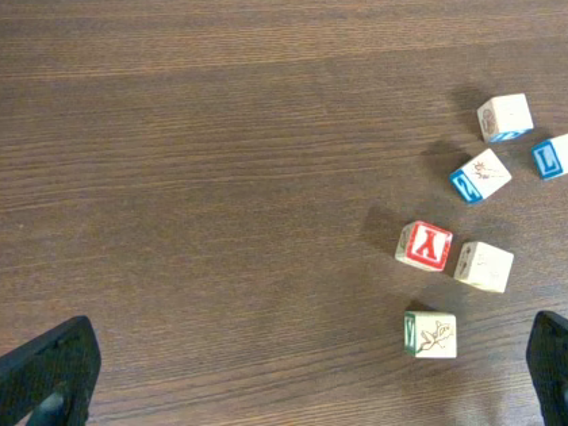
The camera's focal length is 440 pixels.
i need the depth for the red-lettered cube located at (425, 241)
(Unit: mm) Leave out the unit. 331
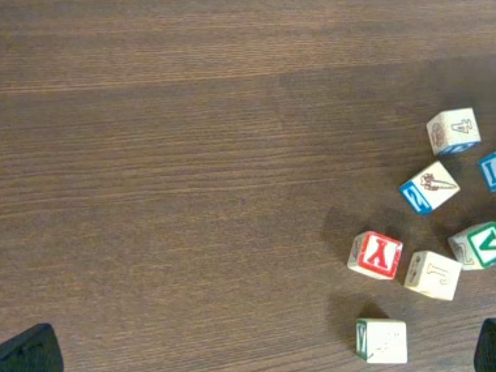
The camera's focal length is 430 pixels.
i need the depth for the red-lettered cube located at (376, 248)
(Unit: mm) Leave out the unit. 331
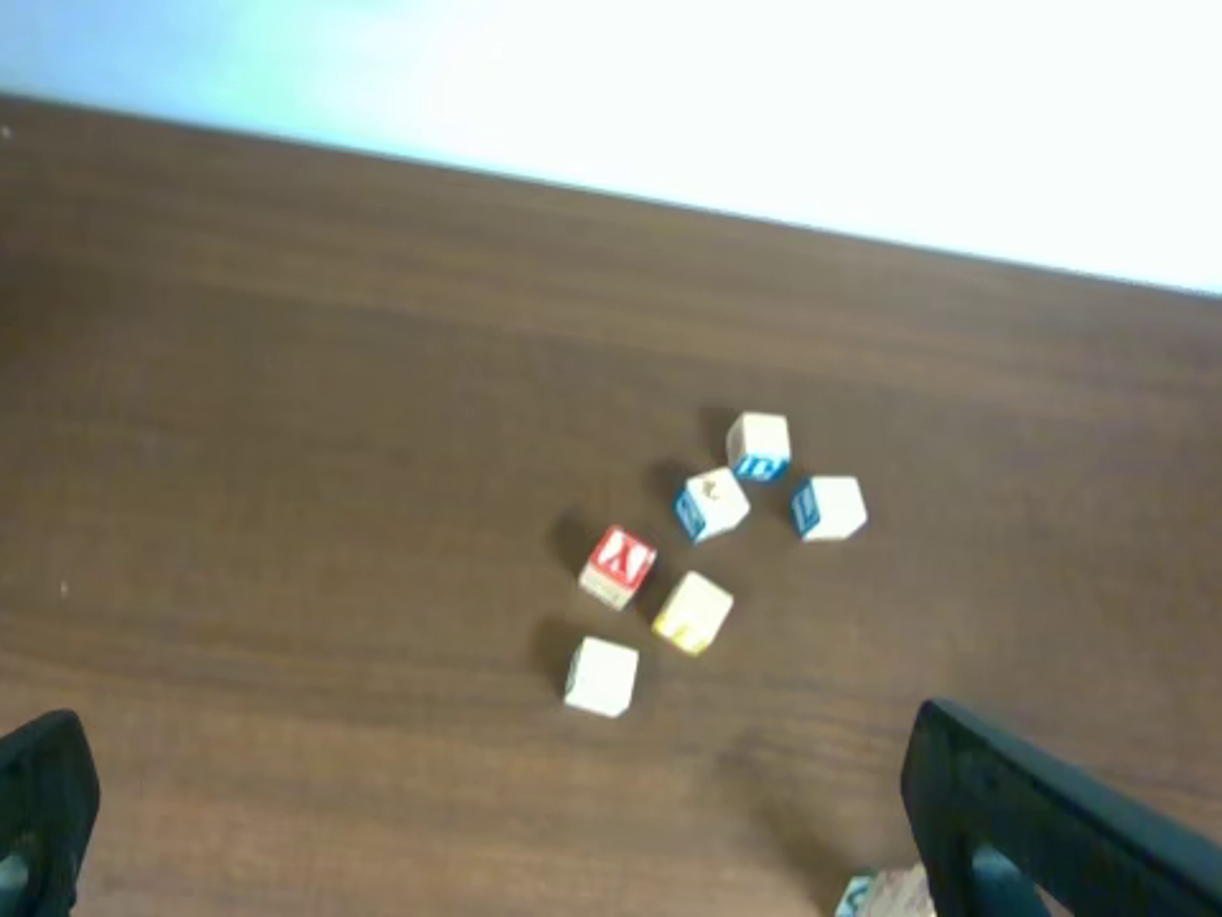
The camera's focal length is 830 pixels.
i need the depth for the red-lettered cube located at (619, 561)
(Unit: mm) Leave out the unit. 471
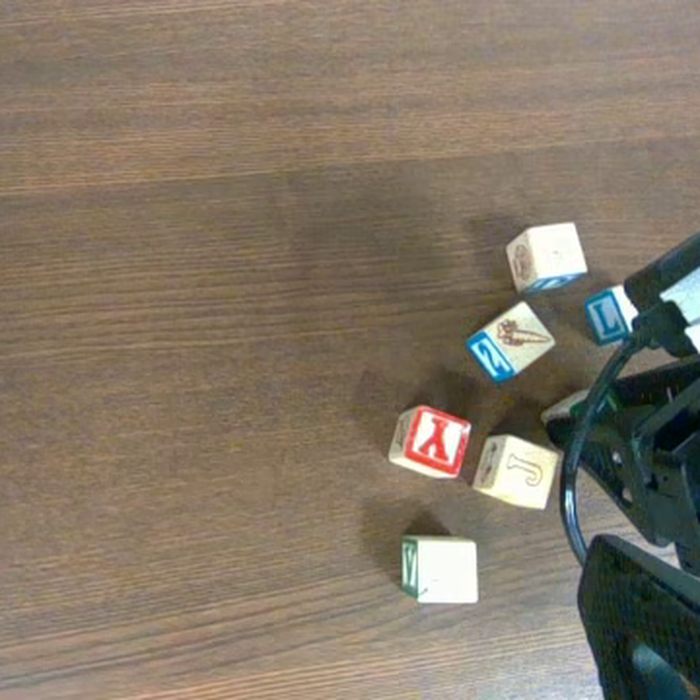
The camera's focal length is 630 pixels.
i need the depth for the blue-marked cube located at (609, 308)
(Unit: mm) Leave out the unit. 365
